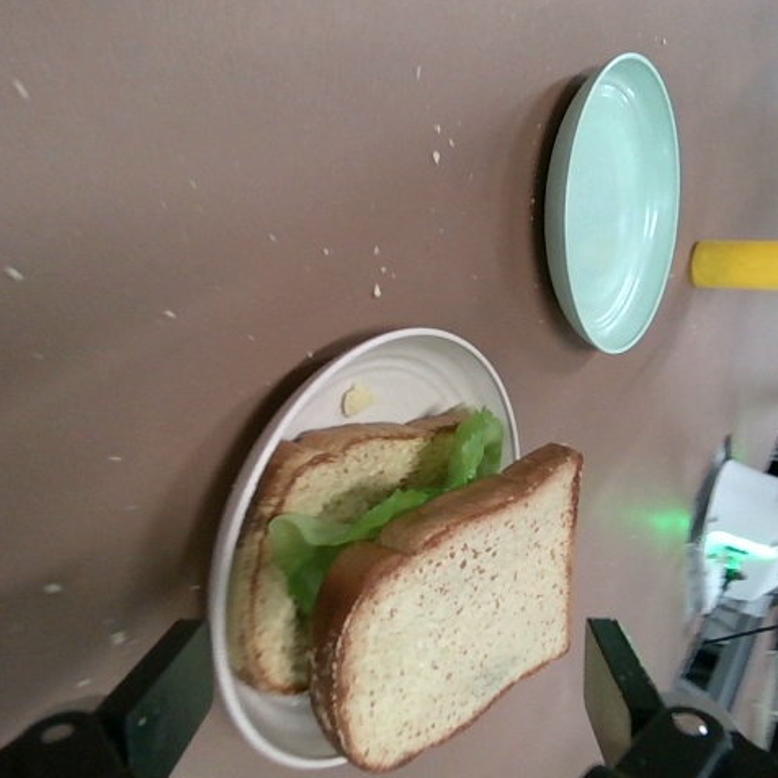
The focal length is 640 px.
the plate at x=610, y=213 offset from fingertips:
right by 138 millimeters / up by 169 millimeters / forward by 326 millimeters
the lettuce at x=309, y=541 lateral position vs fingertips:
left by 40 millimeters
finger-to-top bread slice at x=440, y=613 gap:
75 millimeters
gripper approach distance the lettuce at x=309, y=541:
78 millimeters
